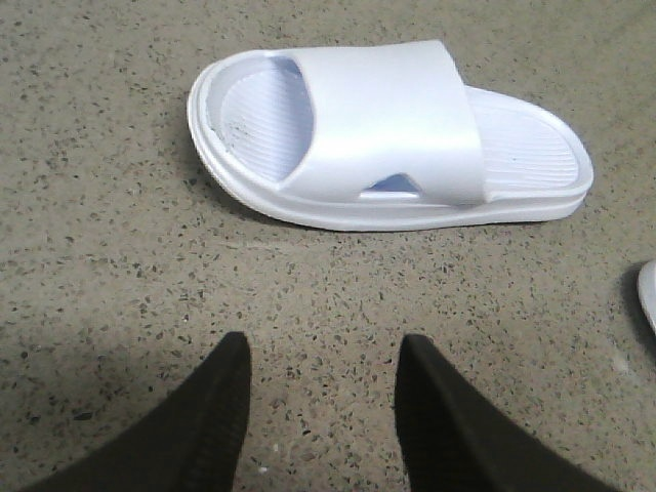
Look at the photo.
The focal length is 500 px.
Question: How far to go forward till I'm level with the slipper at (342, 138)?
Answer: About 11.5 cm, forward only.

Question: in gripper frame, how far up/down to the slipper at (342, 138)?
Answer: It's 3.1 cm up in the gripper's frame.

